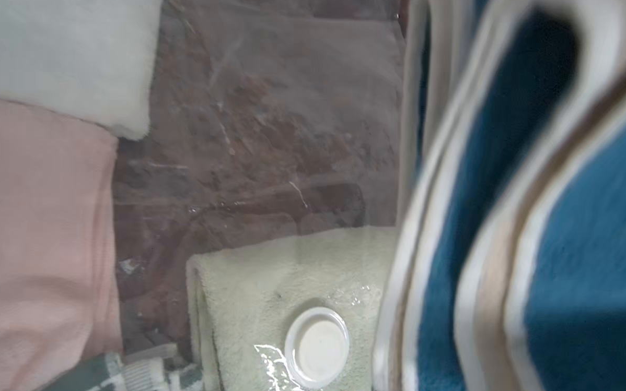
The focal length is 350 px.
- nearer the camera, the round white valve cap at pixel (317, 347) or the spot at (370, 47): The round white valve cap at pixel (317, 347)
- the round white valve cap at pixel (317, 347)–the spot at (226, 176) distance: 0.15 meters
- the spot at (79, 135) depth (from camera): 0.21 meters
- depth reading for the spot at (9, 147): 0.19 meters
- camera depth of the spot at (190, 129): 0.28 meters
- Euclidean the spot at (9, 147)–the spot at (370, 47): 0.35 meters
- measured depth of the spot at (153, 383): 0.19 meters
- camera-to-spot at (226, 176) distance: 0.29 meters
